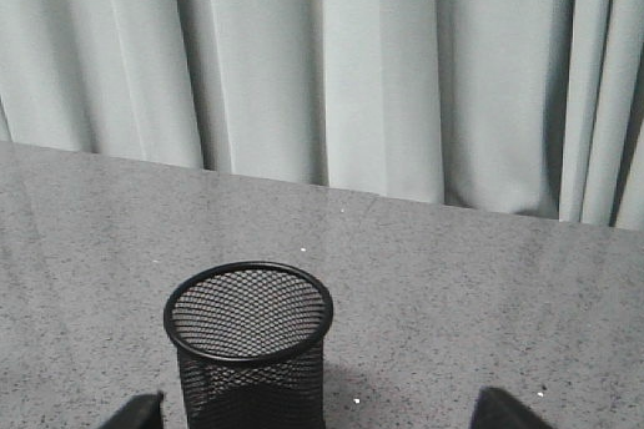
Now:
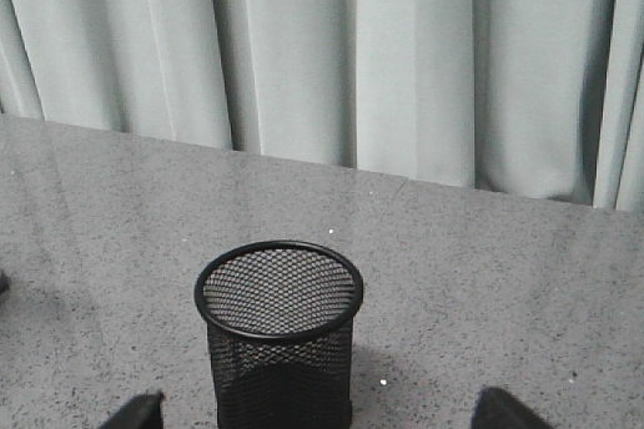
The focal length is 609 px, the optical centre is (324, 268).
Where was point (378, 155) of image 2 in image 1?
[349, 172]
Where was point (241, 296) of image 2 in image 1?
[212, 318]
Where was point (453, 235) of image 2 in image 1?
[424, 250]
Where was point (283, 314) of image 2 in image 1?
[255, 335]
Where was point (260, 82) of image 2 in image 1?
[230, 102]
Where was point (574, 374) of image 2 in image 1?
[544, 388]
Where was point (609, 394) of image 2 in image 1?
[578, 406]
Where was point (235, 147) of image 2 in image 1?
[206, 166]
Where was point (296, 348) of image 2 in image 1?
[268, 369]
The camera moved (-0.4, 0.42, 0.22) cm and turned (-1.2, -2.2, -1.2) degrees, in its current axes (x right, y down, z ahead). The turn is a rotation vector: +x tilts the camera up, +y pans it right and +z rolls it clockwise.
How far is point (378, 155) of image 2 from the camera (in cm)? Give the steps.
Match in image 1: (349, 172)
Lens distortion: small
Without the rotation = (349, 172) rotated by (1.2, 2.2, 1.2) degrees = (375, 159)
Disparity in y = 159 - 155 = 4 px, too small to triangulate
Estimated depth ≈ 67.1 cm
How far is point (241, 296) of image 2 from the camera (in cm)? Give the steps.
Match in image 1: (212, 318)
Lens distortion: small
Without the rotation = (212, 318) rotated by (1.2, 2.2, 1.2) degrees = (235, 303)
Disparity in y = 303 - 296 = 7 px, too small to triangulate
Estimated depth ≈ 36.3 cm
